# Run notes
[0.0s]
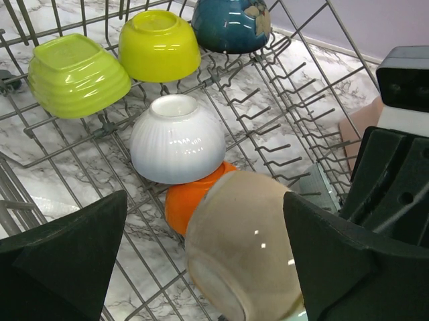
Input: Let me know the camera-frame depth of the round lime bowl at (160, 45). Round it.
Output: 31 centimetres
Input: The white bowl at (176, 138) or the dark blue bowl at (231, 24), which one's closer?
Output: the white bowl
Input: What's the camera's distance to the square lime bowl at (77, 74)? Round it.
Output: 27 centimetres
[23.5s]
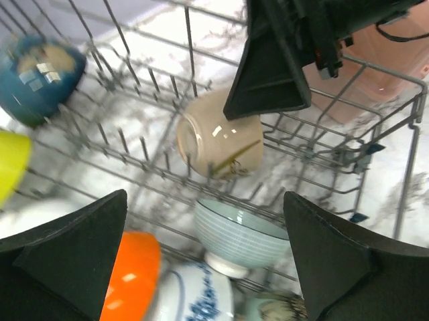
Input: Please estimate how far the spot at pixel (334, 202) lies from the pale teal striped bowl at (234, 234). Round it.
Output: 22 centimetres
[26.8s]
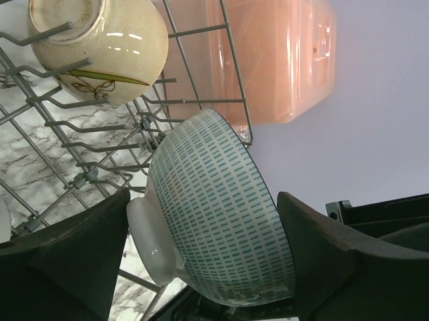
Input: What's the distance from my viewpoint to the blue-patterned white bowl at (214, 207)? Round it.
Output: 11 centimetres
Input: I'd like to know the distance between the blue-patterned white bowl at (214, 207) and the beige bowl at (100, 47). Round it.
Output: 16 centimetres
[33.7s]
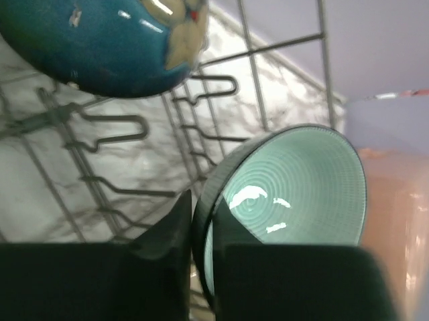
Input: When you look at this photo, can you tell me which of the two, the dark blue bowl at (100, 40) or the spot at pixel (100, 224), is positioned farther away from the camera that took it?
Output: the spot at pixel (100, 224)
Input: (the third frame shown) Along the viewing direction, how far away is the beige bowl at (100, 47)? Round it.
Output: 19 centimetres
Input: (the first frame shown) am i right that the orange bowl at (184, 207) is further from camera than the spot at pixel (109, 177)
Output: no
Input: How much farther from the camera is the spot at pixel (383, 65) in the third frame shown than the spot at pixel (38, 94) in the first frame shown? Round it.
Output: 32 centimetres
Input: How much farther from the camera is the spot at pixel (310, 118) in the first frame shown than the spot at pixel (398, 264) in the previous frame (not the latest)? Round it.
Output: 51 centimetres
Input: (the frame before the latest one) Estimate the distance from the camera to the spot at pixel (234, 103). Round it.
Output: 36 centimetres
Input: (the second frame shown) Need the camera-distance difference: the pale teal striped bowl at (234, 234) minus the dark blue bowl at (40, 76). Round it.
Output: -5 centimetres
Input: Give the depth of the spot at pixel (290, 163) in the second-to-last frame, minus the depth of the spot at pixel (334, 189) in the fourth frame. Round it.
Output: 59 centimetres
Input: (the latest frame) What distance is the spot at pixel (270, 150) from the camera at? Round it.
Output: 15 centimetres
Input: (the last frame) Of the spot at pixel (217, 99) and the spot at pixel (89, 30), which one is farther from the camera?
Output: the spot at pixel (217, 99)
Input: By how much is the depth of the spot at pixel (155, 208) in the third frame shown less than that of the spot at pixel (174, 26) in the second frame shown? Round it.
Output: 35 centimetres
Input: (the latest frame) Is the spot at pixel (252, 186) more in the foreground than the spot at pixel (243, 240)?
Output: no
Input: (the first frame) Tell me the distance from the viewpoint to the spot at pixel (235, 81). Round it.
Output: 49 centimetres
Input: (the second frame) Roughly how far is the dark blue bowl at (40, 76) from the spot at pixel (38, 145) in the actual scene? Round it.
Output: 15 centimetres
